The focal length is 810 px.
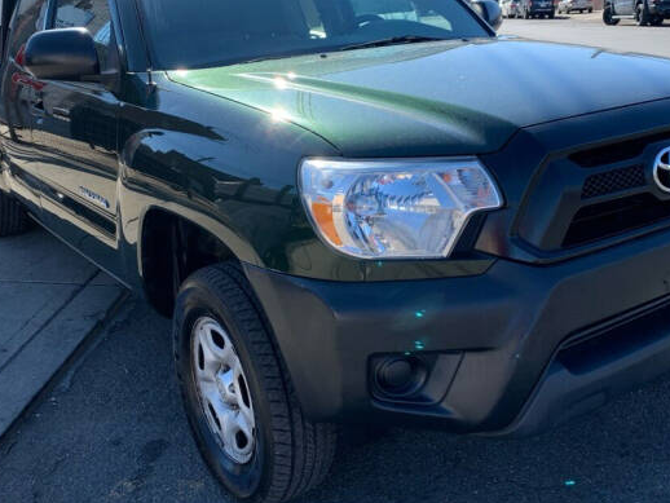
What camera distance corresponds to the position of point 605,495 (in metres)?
2.58

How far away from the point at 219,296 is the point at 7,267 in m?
3.18

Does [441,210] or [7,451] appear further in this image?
[7,451]

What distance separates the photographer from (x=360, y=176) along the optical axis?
2.05 m

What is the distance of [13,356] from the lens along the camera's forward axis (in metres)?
3.86

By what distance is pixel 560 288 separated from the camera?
6.68ft

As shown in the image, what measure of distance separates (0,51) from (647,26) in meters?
27.0

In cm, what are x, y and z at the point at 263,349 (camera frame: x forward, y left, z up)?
(230, 20, -28)

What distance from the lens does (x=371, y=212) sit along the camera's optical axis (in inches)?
80.9

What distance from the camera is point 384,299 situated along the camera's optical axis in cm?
203

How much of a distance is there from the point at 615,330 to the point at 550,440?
80cm

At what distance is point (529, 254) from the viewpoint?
2.04 metres

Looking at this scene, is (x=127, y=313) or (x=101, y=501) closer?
(x=101, y=501)

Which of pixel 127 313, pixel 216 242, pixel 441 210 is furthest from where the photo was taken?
pixel 127 313

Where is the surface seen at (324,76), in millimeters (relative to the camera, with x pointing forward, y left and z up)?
(2649, 36, 576)

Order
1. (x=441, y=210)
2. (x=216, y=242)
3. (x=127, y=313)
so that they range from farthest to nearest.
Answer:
(x=127, y=313), (x=216, y=242), (x=441, y=210)

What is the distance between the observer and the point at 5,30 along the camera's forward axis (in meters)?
4.61

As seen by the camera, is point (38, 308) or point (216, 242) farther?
point (38, 308)

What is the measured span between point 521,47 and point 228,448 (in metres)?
1.85

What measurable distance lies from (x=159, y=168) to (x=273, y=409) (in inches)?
35.9

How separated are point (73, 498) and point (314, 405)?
111cm

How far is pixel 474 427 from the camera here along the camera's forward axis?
2112 mm

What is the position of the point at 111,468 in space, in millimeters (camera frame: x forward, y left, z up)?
(2949, 798, -775)
